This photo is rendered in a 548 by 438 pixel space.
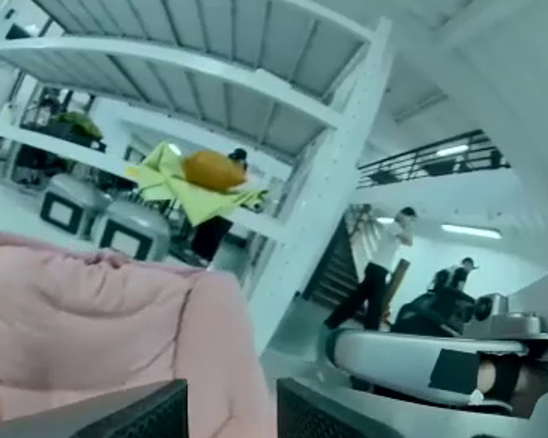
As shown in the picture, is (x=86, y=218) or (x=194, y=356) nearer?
(x=194, y=356)

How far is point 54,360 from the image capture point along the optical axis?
184 millimetres

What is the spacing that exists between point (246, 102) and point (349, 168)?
61.3cm

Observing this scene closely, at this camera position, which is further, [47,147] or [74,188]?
[74,188]

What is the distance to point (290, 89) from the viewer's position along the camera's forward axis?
71.5 cm

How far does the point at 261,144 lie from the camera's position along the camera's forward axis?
1279mm

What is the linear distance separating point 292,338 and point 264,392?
1.917 m

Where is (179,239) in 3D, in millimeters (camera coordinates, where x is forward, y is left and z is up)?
(3107, 1366, -264)

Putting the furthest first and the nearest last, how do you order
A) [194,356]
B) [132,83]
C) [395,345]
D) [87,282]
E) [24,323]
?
[132,83]
[194,356]
[87,282]
[24,323]
[395,345]

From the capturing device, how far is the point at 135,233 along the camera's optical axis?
0.797m

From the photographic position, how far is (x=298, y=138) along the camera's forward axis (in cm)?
105.6

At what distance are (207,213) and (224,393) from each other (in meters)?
0.471

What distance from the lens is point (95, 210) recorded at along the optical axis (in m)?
0.791

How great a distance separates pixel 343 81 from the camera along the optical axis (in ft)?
3.595

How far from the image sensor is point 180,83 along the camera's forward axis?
33.98 inches

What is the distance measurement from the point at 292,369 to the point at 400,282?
293.7 cm

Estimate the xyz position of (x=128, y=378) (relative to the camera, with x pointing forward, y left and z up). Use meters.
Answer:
(0.277, 0.249, -0.274)

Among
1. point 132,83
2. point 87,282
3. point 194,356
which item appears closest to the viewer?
point 87,282

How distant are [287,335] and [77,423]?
92.31 inches

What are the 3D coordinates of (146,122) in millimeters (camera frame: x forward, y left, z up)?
(5181, 3095, 2615)

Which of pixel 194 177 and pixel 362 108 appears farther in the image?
pixel 362 108

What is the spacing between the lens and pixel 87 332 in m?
0.233

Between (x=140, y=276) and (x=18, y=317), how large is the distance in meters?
0.202
